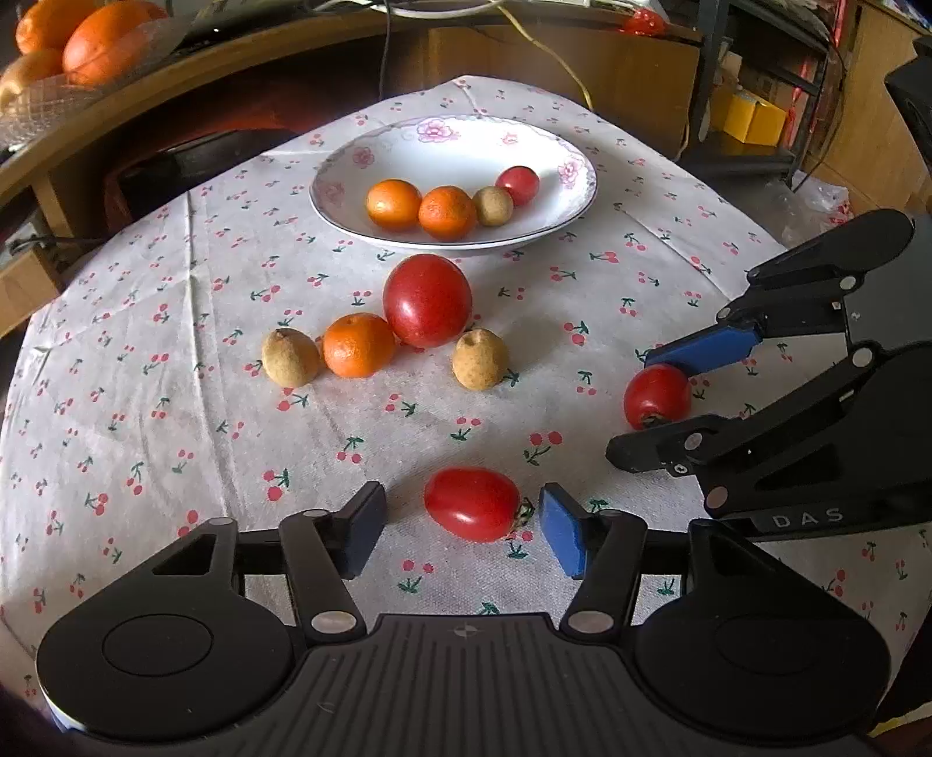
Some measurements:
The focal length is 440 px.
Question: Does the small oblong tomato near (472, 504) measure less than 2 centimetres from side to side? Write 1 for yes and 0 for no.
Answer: 0

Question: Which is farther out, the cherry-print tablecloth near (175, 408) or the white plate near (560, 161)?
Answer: That would be the white plate.

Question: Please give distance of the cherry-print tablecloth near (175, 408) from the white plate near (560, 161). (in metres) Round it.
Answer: Best guess: 0.29 metres.

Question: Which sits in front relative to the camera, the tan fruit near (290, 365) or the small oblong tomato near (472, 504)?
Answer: The nearer one is the small oblong tomato.

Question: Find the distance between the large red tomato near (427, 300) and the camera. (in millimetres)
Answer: Approximately 181 millimetres.

